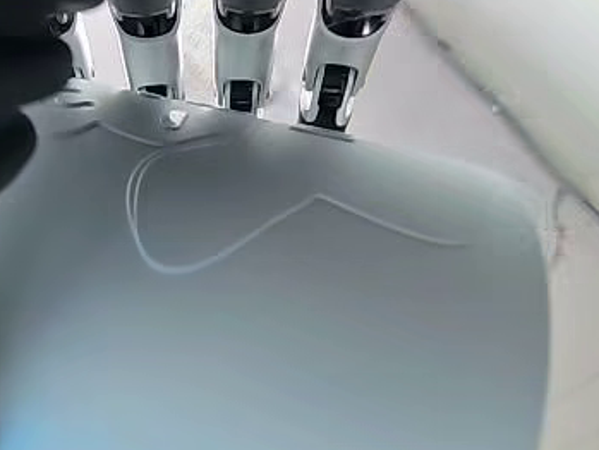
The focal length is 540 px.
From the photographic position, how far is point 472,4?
22.43 inches

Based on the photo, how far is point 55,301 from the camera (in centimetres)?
8.6

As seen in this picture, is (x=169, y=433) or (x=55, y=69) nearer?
(x=55, y=69)

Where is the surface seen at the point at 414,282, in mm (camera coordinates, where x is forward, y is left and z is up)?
(100, -19, -10)

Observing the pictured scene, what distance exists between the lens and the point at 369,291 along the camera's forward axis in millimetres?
97

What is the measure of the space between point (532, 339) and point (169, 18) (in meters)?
0.121

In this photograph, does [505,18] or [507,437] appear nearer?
[507,437]

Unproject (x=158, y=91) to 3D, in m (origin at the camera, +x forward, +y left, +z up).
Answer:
(0.177, 0.047, 0.045)

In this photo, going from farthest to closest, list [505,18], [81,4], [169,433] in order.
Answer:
[505,18], [169,433], [81,4]

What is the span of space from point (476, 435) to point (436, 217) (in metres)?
0.038

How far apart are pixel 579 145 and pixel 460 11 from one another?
0.180 meters

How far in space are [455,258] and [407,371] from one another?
23mm

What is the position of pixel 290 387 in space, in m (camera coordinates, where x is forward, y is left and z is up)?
(0.090, 0.002, -0.026)

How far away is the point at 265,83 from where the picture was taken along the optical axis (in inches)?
6.71

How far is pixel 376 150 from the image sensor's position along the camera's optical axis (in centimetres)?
12.0

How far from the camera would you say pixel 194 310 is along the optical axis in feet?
0.293

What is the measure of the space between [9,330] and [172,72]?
11.4cm

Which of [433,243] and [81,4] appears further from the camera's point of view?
[433,243]

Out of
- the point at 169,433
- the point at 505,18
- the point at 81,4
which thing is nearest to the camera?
the point at 81,4

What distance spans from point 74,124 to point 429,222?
0.071 metres

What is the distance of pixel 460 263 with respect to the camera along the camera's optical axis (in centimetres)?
10.4

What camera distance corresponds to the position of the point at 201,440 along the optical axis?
8.8 centimetres

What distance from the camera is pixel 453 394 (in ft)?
0.313
